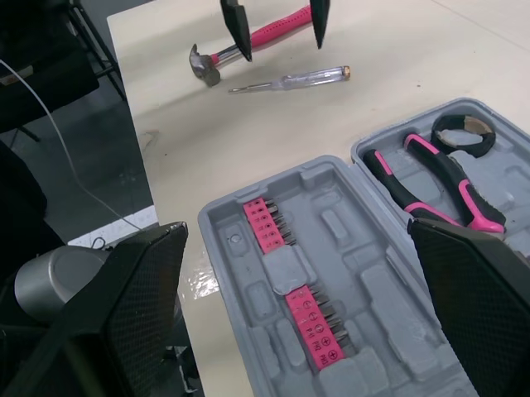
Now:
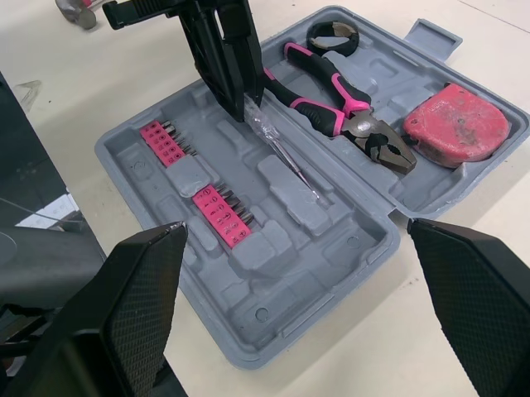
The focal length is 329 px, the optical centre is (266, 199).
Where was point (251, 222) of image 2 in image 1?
[343, 339]
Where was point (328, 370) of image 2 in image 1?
out of view
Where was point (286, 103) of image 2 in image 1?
[401, 205]
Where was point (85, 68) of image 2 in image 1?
[202, 124]
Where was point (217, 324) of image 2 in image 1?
out of view
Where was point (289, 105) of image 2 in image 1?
[404, 208]
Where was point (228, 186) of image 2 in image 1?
[324, 288]
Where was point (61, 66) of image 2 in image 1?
[181, 119]
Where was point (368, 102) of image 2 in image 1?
[502, 224]
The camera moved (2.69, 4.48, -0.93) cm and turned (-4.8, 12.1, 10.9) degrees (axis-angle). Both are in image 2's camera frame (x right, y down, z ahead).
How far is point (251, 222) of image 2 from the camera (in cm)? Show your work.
Match in image 1: (343, 339)
Lens distortion: small
With the camera's turn undone = (343, 339) rotated by (4.8, -12.1, -10.9) degrees = (292, 294)
Parallax in y = 294 − 222 = 72 px
Pixels from centre = 294 − 199 = 95 px
Depth = (focal length × move down − pixels from centre × move ahead) / parallax = (329 × 4.48 − 95 × (-0.93)) / 72 = (1473.92 − (-88.35)) / 72 = 1562.27 / 72 = 21.7 cm
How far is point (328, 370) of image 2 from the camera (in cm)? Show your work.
Match in image 1: out of view, so can't triangulate
Depth by eye ≈ 17.3 cm
